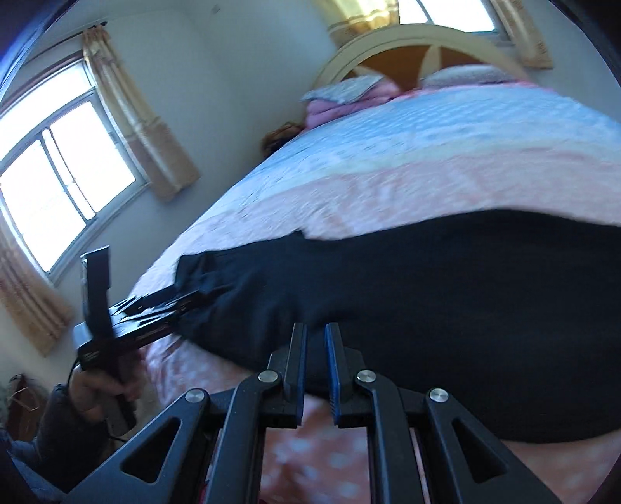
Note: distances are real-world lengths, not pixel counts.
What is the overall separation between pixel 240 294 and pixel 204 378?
102mm

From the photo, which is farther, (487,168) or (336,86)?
(336,86)

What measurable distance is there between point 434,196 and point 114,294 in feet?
5.356

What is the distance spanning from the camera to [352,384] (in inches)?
2.80

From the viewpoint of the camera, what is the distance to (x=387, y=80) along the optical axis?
1077mm

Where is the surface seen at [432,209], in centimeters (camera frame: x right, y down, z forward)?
(12.5, -5.9, 22.1)

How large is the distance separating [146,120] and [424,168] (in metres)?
1.713

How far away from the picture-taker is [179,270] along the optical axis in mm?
390

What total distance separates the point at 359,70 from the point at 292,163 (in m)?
1.305

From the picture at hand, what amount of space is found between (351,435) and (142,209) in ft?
5.536

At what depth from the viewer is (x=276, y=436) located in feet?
0.431

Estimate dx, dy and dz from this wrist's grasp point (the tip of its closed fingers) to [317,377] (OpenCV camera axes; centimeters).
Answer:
(0.2, 3.9, 2.3)

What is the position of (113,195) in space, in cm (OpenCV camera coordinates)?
(-133.1, -48.2, 113.0)

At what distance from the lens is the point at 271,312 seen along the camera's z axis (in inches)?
8.62

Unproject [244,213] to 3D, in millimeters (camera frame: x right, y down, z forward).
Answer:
(-160, -125, 537)

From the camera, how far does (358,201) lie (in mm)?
324

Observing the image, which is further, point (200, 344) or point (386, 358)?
point (200, 344)

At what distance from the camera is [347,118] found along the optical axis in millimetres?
1043

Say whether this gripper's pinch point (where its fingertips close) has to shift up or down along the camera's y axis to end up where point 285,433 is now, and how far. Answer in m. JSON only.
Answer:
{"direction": "down", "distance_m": 0.075}

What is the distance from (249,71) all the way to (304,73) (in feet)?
1.810

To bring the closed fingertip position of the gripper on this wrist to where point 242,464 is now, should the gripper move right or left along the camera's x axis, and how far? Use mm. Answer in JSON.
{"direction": "left", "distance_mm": 17}

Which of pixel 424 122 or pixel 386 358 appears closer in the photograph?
pixel 386 358

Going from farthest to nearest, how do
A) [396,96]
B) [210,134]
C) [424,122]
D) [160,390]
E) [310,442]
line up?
[210,134] → [396,96] → [424,122] → [160,390] → [310,442]

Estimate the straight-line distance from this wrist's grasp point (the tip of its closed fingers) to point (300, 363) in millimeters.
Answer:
46

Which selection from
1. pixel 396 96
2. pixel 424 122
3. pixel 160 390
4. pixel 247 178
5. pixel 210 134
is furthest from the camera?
pixel 210 134

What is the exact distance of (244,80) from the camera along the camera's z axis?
1618 mm

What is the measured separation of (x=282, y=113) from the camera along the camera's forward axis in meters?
1.750
